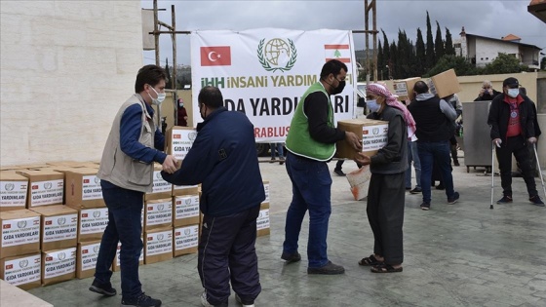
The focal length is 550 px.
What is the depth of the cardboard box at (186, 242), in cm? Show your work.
Edge pixels: (186, 226), (186, 254)
Actual size ≈ 30.0 cm
Size in pixels = 254 − 226 = 28 px
Distance from the camera = focal length × actual size ÷ size in pixels = 550 × 30.0 ÷ 28 = 589.3 cm
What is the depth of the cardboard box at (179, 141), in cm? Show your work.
Edge pixels: (180, 126), (180, 162)
Actual size ≈ 29.1 cm
Size in pixels = 162 − 126 = 36 px
Distance from the camera = focal length × actual size ÷ size in pixels = 550 × 29.1 ÷ 36 = 444.6 cm
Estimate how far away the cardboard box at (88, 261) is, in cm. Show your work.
Edge pixels: (88, 241), (87, 277)
Actual size ≈ 33.5 cm
Size in pixels = √((88 − 87)² + (277 − 241)²) = 36 px
Distance from the camera = focal length × actual size ÷ size in pixels = 550 × 33.5 ÷ 36 = 511.8 cm
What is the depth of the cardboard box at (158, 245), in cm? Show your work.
Edge pixels: (158, 229), (158, 262)
Actual size ≈ 33.3 cm
Size in pixels = 262 − 229 = 33 px
Distance from the camera = focal length × actual size ÷ size in pixels = 550 × 33.3 ÷ 33 = 555.0 cm
